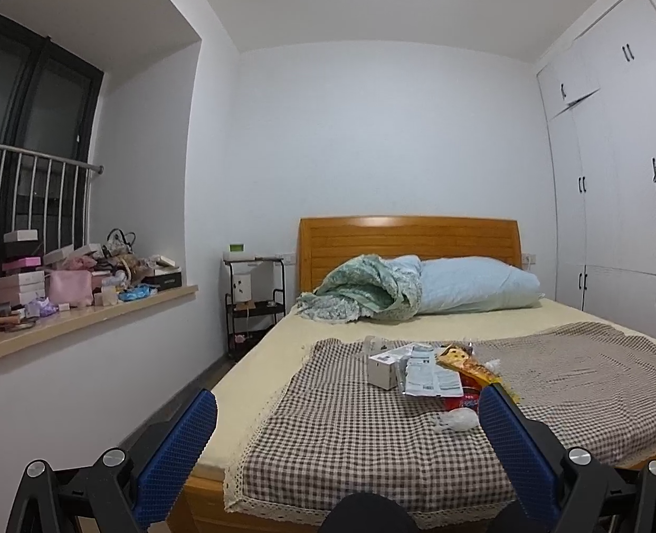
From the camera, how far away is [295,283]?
2411mm

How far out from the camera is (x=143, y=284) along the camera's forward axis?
4.807 ft

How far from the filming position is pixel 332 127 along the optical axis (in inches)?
93.15

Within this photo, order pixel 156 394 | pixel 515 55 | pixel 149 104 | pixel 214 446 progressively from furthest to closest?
pixel 515 55
pixel 149 104
pixel 156 394
pixel 214 446

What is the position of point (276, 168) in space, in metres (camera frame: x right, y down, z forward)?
(-0.393, -0.755, 2.391)

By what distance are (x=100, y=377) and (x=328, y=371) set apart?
0.920 metres

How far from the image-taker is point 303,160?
238.1 cm

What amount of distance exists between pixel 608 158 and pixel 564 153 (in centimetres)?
58.8

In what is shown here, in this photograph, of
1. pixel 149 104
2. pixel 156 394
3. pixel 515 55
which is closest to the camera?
pixel 156 394

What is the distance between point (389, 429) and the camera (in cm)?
55.6

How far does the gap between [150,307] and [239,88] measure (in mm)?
1989

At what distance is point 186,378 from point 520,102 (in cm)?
334.0

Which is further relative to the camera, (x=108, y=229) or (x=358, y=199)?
(x=358, y=199)

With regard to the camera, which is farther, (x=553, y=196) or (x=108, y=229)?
(x=553, y=196)

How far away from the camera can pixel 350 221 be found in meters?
2.309

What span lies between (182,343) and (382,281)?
1148mm

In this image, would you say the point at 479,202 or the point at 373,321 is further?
the point at 479,202

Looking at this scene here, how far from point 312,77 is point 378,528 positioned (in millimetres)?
2815

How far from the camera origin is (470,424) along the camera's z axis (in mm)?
510

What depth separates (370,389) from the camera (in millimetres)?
751

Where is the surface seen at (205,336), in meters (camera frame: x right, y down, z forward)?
(-0.790, 0.434, 1.939)

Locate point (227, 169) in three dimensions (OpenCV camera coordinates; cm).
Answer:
(-77.1, -75.3, 234.8)

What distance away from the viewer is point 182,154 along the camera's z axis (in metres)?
1.726
